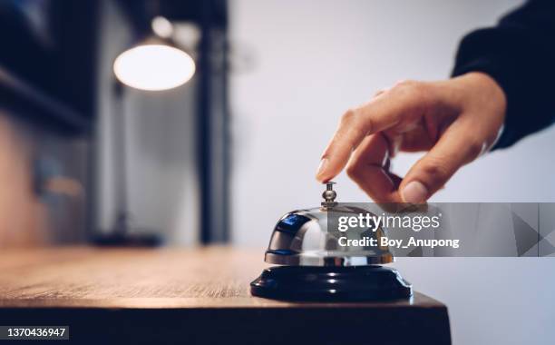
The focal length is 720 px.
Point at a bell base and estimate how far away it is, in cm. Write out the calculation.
Location: (332, 283)
Endpoints: (250, 283), (412, 285)
Size in the image = √((412 - 250)² + (285 - 283)²) = 162 px
Actual size ≈ 9.0 cm
Distance from the camera = focal length · actual size / size in the image = 720 · 9.0 / 162 = 40.0 cm
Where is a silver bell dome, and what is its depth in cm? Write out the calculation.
Location: (322, 238)
Endpoints: (272, 235), (388, 249)
Size in the image = √((388 - 272)² + (249 - 235)²) = 117 px
Actual size ≈ 6.8 cm
Distance from the camera = focal length · actual size / size in the image = 720 · 6.8 / 117 = 41.8 cm
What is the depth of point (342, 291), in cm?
39.2
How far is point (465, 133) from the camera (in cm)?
55.4
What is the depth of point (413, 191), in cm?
51.3
